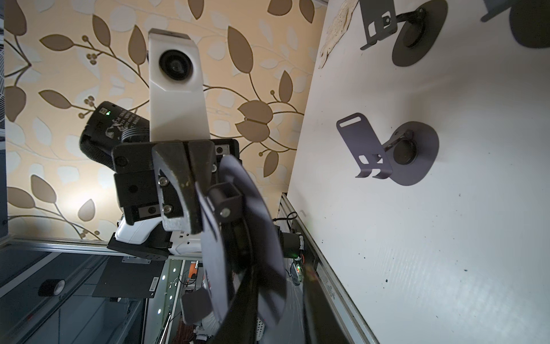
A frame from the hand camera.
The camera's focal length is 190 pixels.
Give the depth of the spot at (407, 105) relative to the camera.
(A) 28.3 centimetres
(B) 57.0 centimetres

A

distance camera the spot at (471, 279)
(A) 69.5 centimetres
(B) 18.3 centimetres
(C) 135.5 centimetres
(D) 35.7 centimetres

B

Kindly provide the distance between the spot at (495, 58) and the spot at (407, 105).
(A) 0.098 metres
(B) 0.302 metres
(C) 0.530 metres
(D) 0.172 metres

A

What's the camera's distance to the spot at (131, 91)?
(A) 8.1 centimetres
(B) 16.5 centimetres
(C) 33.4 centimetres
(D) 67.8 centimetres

D

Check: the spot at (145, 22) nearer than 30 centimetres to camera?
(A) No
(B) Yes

A

